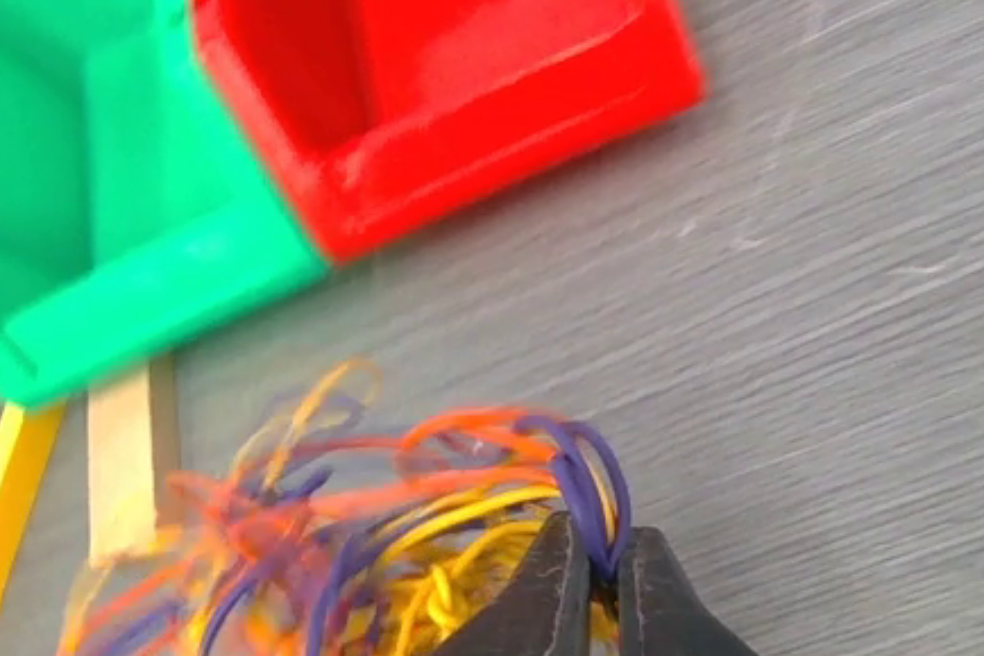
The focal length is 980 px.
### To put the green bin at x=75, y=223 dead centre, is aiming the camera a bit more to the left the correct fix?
Yes

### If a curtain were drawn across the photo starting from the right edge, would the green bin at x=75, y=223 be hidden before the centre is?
No

